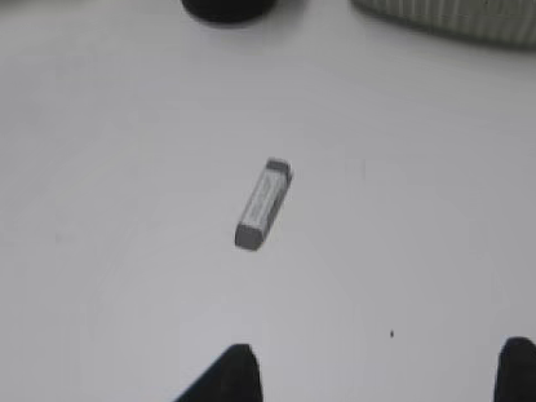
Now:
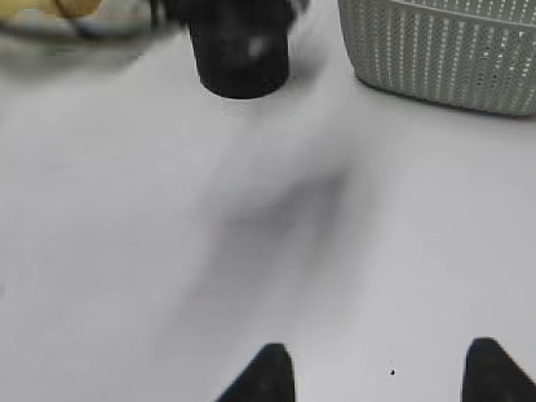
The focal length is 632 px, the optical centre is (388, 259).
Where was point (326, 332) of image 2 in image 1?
[321, 283]
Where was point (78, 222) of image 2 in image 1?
[55, 163]
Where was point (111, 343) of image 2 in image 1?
[97, 294]
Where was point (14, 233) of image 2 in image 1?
out of view
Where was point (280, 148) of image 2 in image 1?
[270, 80]
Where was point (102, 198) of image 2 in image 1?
[80, 136]
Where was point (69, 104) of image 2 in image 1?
[39, 29]
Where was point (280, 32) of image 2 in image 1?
out of view
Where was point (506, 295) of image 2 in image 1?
[509, 243]
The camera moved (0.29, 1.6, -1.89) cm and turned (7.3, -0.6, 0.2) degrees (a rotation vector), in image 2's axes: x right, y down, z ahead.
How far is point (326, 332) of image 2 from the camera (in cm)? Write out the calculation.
In image 1: (321, 283)
Lens distortion: small
Without the rotation = (321, 283) rotated by (-7.3, 0.6, -0.2) degrees = (327, 365)
Parallax in y = 365 - 332 = 33 px
Pixels from centre = 365 - 259 = 106 px
Depth = (focal length * move down - pixels from centre * move ahead) / parallax = (632 * 1.6 - 106 * (-1.89)) / 33 = (1011.2 - (-200.34)) / 33 = 1211.54 / 33 = 36.7 cm
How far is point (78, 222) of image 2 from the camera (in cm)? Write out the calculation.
In image 1: (55, 163)
Lens distortion: small
Without the rotation = (55, 163) rotated by (-7.3, 0.6, -0.2) degrees = (67, 246)
Parallax in y = 246 - 222 = 24 px
Pixels from centre = 246 - 259 = -13 px
Depth = (focal length * move down - pixels from centre * move ahead) / parallax = (632 * 1.6 - (-13) * (-1.89)) / 24 = (1011.2 - 24.57) / 24 = 986.63 / 24 = 41.1 cm
